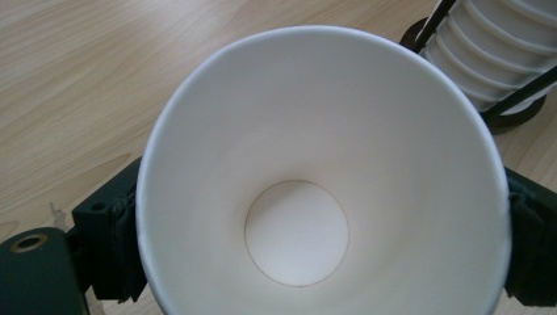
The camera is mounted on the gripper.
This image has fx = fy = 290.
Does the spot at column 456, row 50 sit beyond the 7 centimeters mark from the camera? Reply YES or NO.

YES.

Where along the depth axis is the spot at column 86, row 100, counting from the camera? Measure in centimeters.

Approximately 20.1 centimeters.

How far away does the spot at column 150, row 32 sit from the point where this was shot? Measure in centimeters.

Approximately 22.8 centimeters.

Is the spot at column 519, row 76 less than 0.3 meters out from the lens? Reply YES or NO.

YES.

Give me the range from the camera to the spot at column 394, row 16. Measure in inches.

Approximately 9.7 inches.

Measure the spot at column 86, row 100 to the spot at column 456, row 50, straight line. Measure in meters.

Approximately 0.247 meters.

